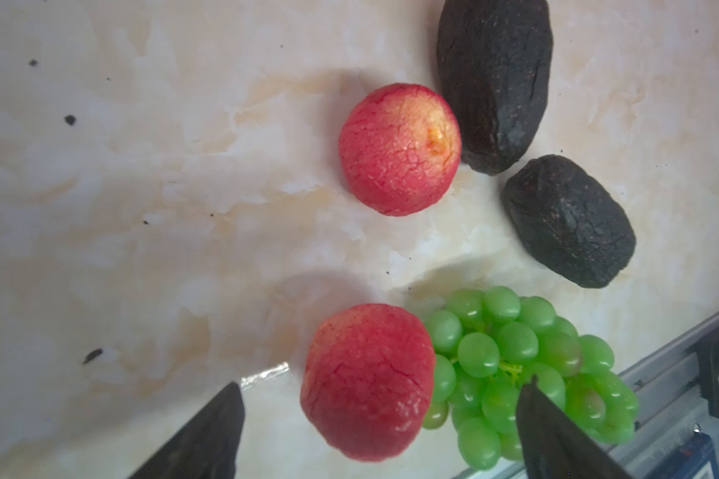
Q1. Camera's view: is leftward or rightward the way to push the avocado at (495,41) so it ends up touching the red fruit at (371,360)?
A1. leftward

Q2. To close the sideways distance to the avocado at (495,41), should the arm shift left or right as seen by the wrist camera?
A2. right

